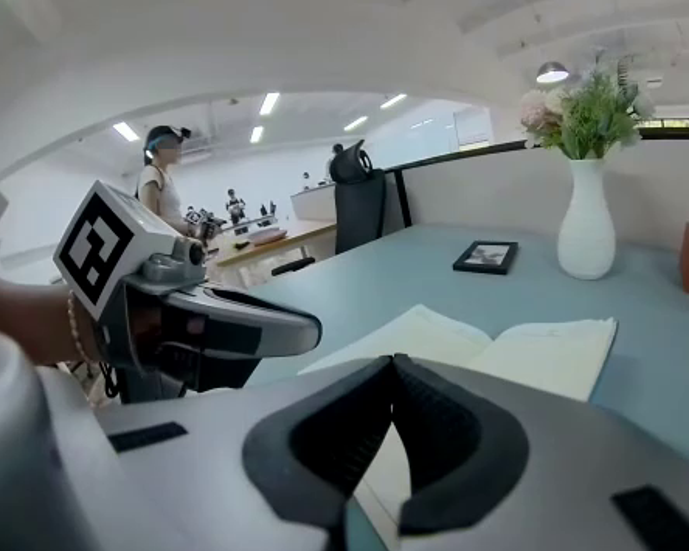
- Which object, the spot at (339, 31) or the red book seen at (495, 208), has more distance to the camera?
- no red book visible
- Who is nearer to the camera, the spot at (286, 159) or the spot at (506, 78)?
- the spot at (506, 78)
